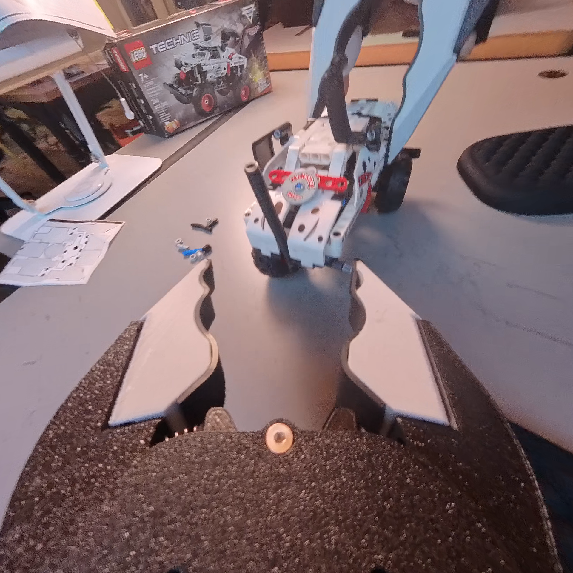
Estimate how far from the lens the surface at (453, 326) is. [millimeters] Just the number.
184

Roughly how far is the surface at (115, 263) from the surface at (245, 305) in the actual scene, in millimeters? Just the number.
183

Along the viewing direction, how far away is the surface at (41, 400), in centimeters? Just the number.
20.0

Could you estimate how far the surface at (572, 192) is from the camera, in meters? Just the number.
0.216

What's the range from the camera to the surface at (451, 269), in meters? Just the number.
0.213

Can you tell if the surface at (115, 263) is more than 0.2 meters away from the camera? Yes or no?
Yes

